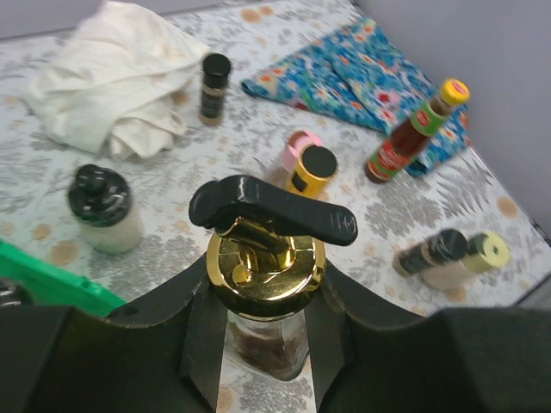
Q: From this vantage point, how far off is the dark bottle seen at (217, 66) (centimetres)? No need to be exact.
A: 43
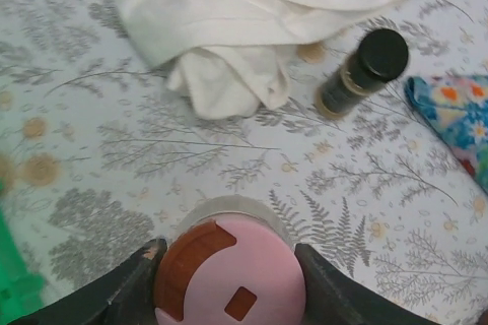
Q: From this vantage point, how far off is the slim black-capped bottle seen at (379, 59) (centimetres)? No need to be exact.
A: 29
